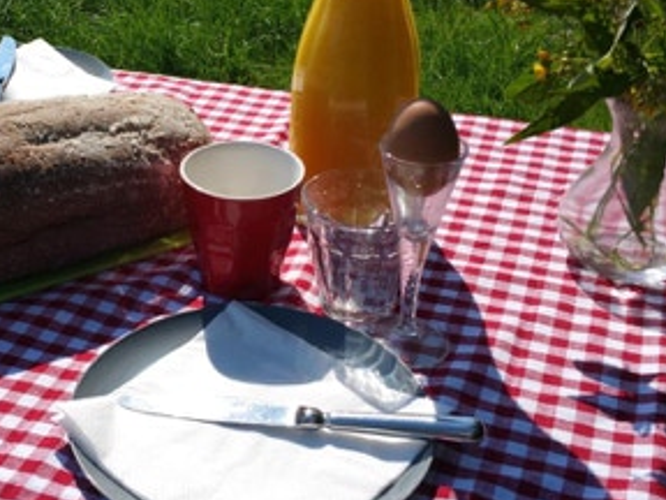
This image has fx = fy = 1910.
Q1. longest dimension the clear drinking glass near (415,246)
(Unit: metres) Just the number.
A1. 0.13

Q2. What's the biggest dimension of the metal knife near (306,417), in metres? Just the number.
A2. 0.22

